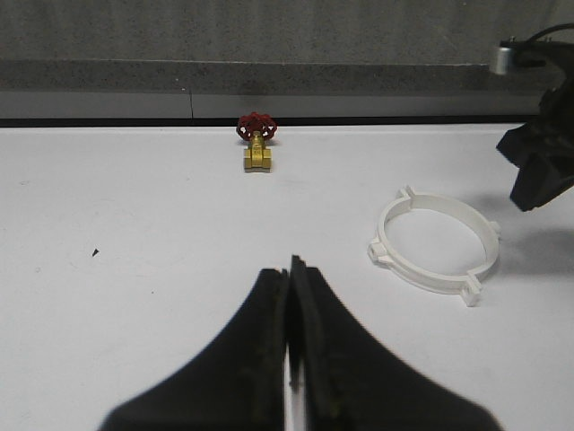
**Which one's nearer, point (6,317) or point (131,78)?
Options: point (6,317) | point (131,78)**
point (6,317)

**the depth at point (330,110)?
Options: 43 cm | 63 cm**
63 cm

**What is the direct line distance between point (131,78) and point (440,81)?
Options: 21 cm | 40 cm | 11 cm | 6 cm**
40 cm

**I need to know if point (440,81) is closer than 74 cm to the camera.
Options: Yes | No**
Yes

**Guess how far point (534,103) is from the lens.
Options: 65 cm | 140 cm | 650 cm | 302 cm**
65 cm

**Find the depth of point (517,136).
Options: 341 cm | 74 cm | 159 cm | 34 cm**
34 cm

**what depth is point (40,79) at
Options: 38 cm | 55 cm | 27 cm**
55 cm

**Please determine how far apart point (40,79) and point (517,136) are.
Options: 14 cm | 7 cm | 53 cm | 27 cm**
53 cm

